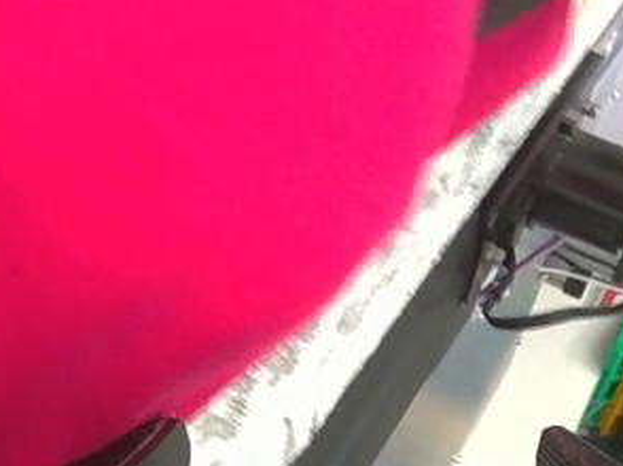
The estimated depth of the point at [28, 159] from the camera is 0.10 meters.
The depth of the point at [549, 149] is 0.47 meters.
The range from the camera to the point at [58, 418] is 0.12 meters.
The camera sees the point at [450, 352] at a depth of 0.51 meters.
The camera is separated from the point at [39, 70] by 0.10 meters.
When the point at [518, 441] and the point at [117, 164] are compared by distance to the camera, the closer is the point at [117, 164].
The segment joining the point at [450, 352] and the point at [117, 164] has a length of 0.42 meters.
